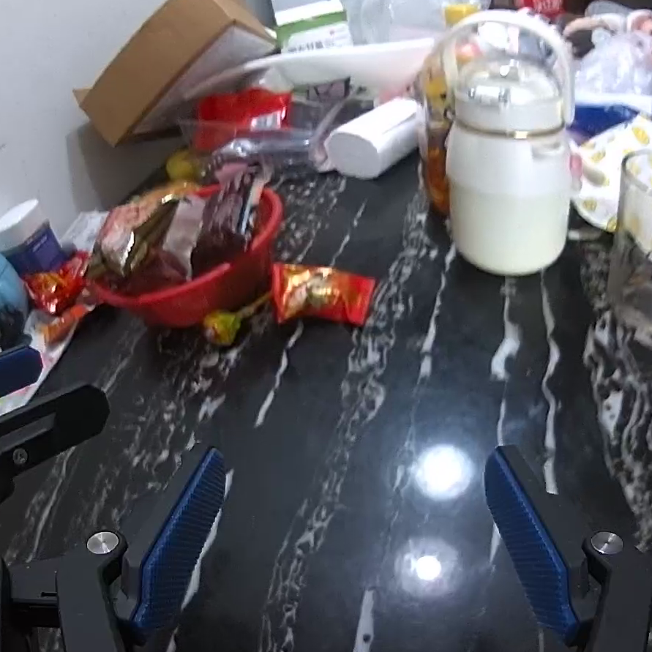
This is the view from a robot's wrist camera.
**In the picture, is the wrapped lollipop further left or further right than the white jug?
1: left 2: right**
1

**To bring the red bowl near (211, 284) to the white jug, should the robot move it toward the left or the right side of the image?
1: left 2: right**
2

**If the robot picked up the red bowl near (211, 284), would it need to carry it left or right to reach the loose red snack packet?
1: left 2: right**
2

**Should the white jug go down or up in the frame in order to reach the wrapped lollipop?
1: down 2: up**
1

